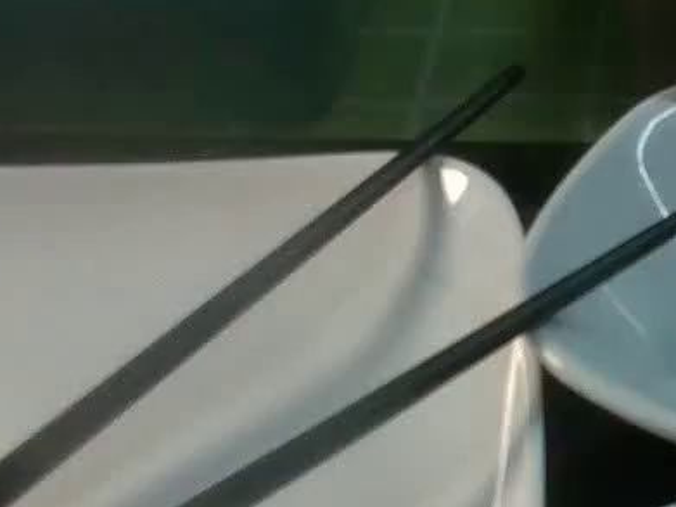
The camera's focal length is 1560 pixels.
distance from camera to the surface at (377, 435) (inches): 12.5
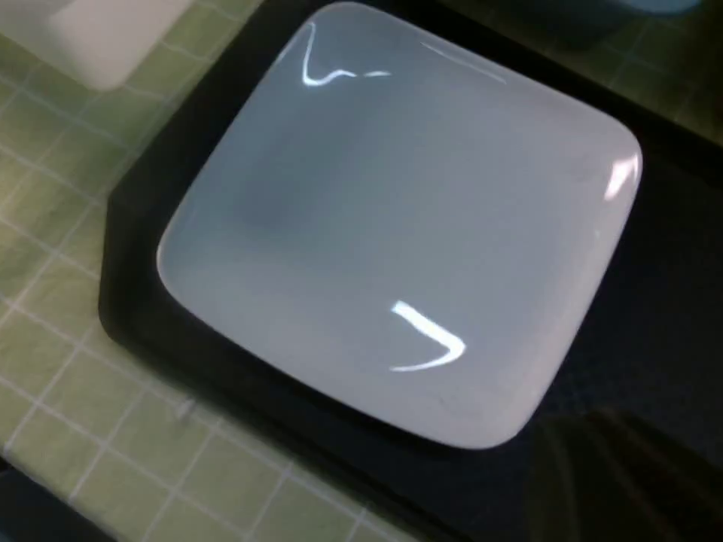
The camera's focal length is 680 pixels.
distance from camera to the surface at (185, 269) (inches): 15.3
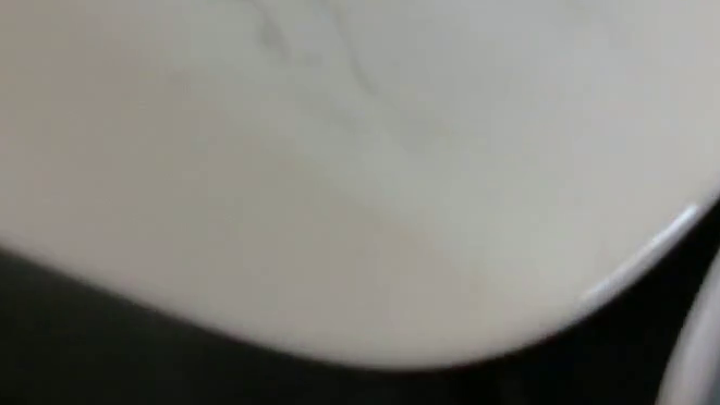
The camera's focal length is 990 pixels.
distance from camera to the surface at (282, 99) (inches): 4.1
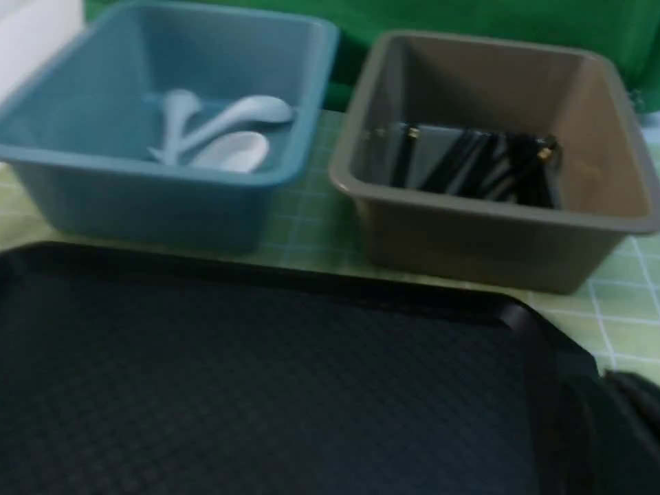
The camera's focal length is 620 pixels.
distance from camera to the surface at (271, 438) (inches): 14.3
